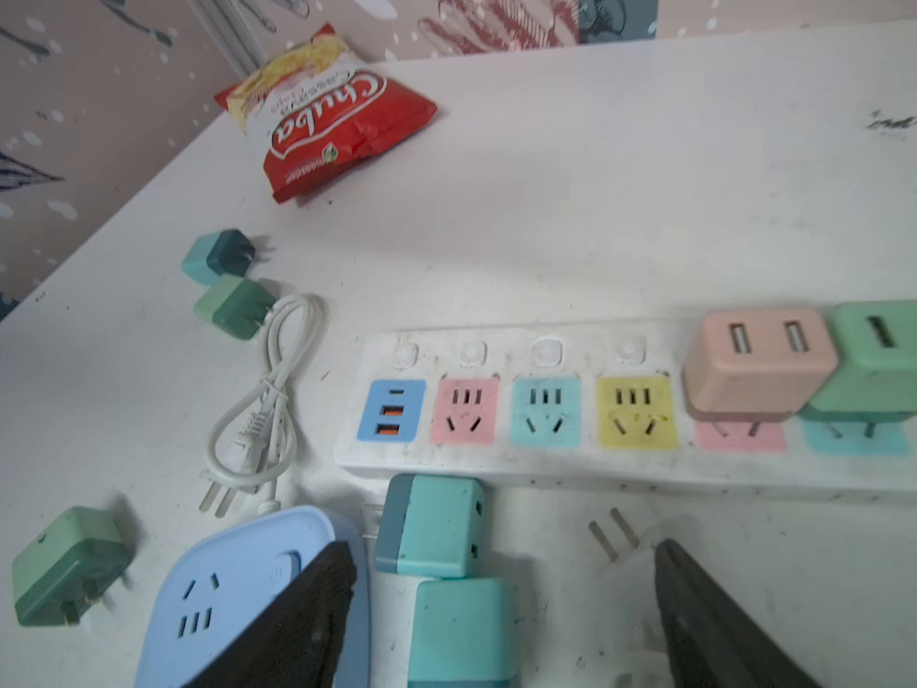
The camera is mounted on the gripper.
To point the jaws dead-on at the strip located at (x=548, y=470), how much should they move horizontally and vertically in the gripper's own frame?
Right by 0.9 inches, then down by 1.7 inches.
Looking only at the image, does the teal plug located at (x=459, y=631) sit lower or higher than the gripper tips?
Lower.
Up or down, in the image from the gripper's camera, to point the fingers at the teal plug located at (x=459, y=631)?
Down.
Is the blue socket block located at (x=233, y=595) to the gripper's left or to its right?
Left.
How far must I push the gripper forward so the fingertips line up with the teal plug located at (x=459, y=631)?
1.1 inches.
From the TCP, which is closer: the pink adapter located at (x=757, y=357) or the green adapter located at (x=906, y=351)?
The pink adapter.
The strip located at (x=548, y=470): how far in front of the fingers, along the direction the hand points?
2.8 inches.
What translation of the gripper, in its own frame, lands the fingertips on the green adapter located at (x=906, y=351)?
Right by 5.2 inches, then up by 1.1 inches, then forward by 1.8 inches.
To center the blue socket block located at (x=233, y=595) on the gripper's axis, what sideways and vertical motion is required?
Left by 4.9 inches, then down by 3.7 inches.
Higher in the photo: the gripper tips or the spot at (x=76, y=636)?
The gripper tips.
